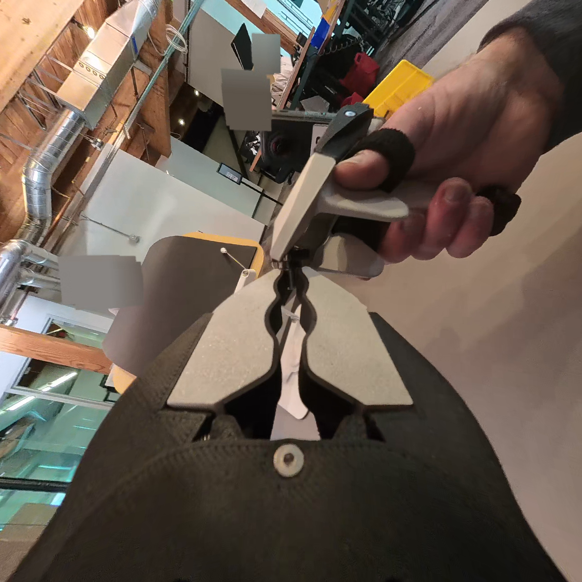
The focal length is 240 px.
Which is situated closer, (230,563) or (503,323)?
(230,563)

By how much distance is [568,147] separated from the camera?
22.1 cm

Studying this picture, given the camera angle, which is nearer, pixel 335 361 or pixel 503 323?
pixel 335 361

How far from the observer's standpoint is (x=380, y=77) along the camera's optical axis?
2.686 meters

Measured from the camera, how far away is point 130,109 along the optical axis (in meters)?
4.396

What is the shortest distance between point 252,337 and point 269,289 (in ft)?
0.097

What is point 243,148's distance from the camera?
2.794 metres

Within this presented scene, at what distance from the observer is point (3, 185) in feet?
10.005

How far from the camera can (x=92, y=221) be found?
3976 millimetres

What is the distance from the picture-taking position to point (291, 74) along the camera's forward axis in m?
2.255

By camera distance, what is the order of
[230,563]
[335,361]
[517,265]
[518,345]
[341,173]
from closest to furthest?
[230,563] → [335,361] → [341,173] → [518,345] → [517,265]

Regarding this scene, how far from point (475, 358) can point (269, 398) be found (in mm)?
234

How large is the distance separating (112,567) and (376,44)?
465.4 centimetres

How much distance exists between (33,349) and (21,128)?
9.453 ft

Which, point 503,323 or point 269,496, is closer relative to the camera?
point 269,496

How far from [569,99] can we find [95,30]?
521.7 centimetres

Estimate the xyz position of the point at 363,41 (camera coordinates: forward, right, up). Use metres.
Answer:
(3.173, 0.943, 3.240)

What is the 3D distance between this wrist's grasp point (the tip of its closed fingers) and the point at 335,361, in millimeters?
76

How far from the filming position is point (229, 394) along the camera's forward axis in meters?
0.065

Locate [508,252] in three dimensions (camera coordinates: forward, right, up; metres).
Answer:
(0.234, 0.208, 0.037)

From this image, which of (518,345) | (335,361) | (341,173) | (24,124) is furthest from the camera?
(24,124)

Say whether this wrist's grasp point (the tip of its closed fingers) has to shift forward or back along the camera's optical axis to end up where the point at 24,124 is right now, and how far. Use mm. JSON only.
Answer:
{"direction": "forward", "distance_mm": 2882}

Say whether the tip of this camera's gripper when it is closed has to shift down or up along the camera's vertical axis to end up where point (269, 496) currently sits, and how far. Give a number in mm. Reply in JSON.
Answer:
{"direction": "down", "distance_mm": 48}

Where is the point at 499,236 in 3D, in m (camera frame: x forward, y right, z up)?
(0.247, 0.210, 0.055)

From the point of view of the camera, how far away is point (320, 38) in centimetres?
251.6

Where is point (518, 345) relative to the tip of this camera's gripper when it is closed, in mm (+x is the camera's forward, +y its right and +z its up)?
(58, 187, -55)

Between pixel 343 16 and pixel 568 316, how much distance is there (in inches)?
148.52
